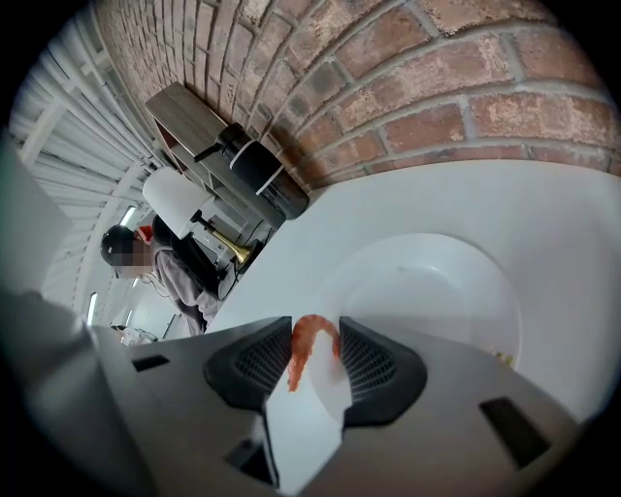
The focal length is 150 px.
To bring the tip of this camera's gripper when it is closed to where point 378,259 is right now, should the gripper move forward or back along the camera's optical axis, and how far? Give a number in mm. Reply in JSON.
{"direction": "forward", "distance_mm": 19}

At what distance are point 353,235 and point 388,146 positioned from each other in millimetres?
148

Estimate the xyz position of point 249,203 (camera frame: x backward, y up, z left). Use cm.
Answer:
(-40.2, 13.1, 18.6)

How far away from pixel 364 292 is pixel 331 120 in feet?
0.845

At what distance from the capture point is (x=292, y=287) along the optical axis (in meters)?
0.201

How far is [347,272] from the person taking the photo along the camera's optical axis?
14.0 centimetres

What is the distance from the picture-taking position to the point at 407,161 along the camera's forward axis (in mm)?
181

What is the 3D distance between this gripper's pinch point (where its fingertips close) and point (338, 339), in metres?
0.031

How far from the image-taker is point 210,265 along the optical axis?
0.597 meters

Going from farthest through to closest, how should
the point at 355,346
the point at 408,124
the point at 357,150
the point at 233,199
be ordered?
the point at 233,199
the point at 357,150
the point at 408,124
the point at 355,346

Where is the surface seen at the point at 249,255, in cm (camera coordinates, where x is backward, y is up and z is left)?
(-41.9, -2.3, 18.9)

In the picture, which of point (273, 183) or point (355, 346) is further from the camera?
point (273, 183)

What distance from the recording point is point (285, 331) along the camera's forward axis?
9.4cm

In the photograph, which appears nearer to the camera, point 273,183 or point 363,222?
point 363,222

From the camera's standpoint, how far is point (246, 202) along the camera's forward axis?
1.305ft

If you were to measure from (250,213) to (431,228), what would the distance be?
0.664 metres

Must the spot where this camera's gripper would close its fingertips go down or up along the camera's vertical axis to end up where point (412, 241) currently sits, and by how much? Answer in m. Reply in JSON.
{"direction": "up", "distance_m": 0.059}

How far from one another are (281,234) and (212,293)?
487 mm

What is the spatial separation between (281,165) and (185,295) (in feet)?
2.275

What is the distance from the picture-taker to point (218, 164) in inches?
13.16

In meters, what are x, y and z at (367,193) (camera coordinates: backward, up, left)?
(-0.220, 0.087, -0.087)

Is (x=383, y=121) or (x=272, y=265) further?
(x=272, y=265)

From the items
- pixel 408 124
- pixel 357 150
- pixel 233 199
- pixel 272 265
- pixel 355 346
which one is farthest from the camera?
pixel 233 199

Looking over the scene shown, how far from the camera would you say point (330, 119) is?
194 millimetres

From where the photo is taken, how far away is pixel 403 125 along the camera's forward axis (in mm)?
140

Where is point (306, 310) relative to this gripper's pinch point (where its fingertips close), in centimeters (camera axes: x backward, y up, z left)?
(-5.3, -1.8, 0.1)

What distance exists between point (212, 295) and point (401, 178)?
2.464 ft
